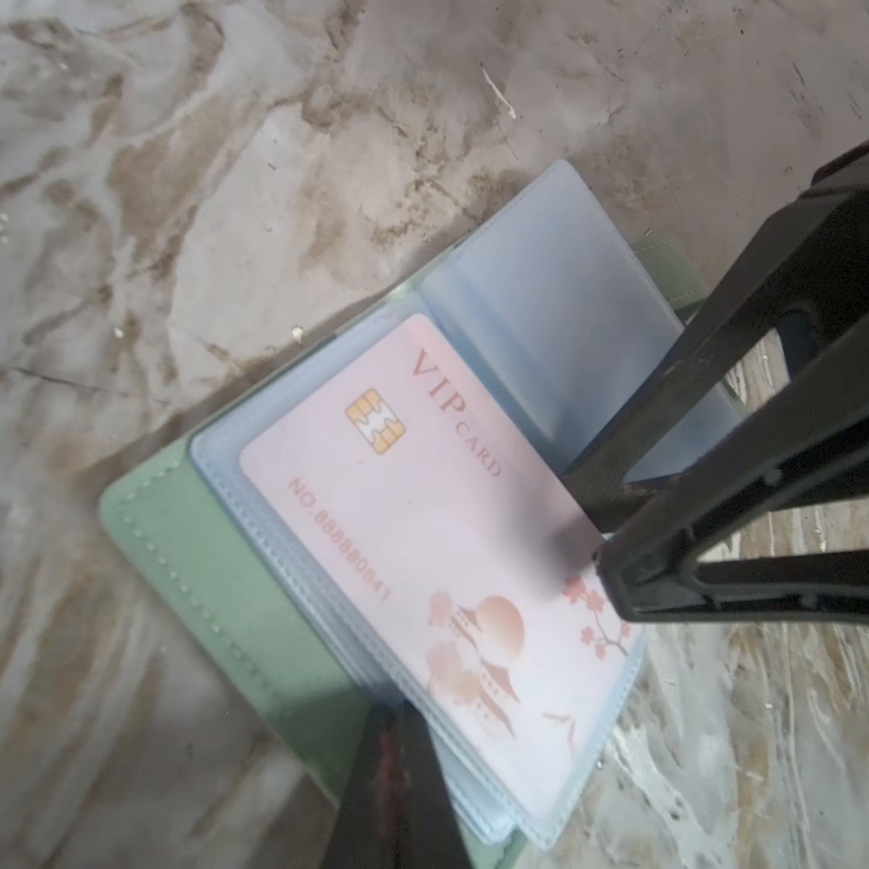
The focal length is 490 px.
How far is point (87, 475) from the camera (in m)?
0.09
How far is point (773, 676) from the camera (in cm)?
14.6
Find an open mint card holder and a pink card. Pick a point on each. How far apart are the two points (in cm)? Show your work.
Open mint card holder: at (197, 542), depth ≈ 9.0 cm
Pink card: at (423, 542), depth ≈ 10.0 cm
Difference across the image ≈ 4.2 cm
Depth difference = 10.0 - 9.0 = 1.0 cm
Straight-line distance = sqrt(difference across the image^2 + depth difference^2) = sqrt(4.2^2 + 1.0^2) = 4.3 cm
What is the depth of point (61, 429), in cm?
9.1
